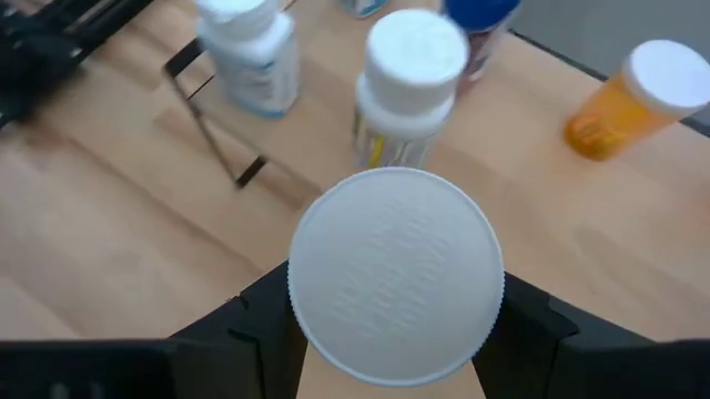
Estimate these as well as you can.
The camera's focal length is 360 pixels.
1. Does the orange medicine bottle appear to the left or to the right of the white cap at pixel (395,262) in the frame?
Right
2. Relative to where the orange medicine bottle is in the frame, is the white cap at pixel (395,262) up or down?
Down
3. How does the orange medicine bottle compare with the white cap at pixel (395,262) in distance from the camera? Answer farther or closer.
Farther
